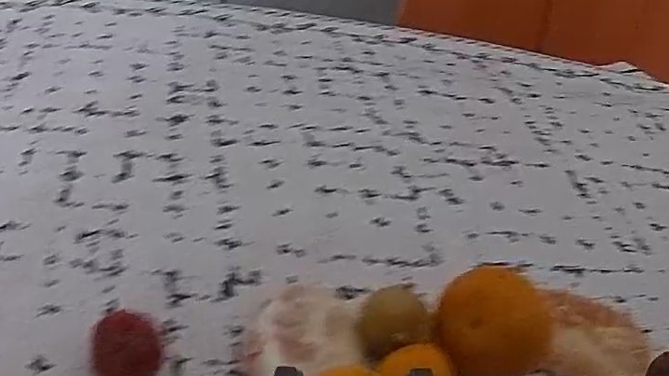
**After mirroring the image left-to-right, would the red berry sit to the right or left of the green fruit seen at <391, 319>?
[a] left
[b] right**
[b]

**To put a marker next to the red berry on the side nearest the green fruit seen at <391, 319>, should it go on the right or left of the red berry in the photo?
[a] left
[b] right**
[b]

